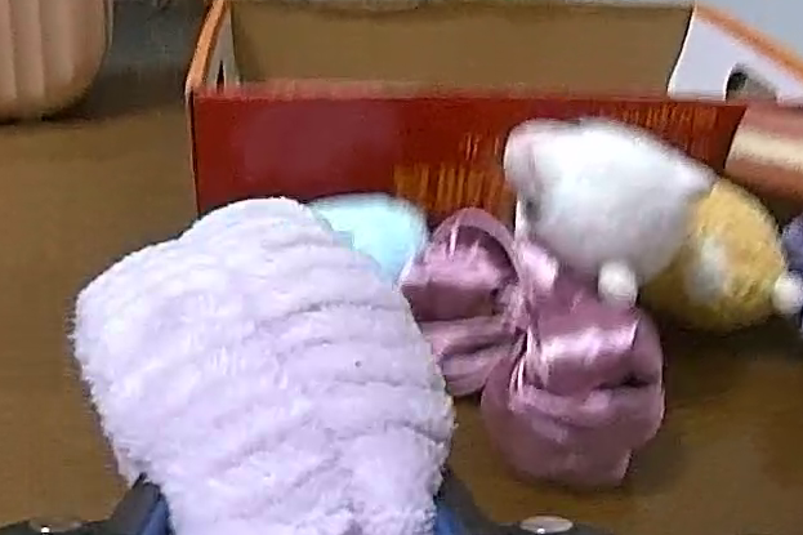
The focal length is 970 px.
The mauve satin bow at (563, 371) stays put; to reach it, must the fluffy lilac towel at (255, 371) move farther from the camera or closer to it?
farther
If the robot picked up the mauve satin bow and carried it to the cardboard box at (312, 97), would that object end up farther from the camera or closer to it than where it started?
farther
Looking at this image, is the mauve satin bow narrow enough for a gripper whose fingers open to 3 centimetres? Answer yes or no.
no
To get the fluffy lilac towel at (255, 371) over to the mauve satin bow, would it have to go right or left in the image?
right
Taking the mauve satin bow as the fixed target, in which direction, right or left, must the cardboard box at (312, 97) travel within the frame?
right
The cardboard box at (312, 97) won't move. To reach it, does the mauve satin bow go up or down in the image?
up
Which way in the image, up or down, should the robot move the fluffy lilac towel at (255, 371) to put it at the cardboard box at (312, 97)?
up
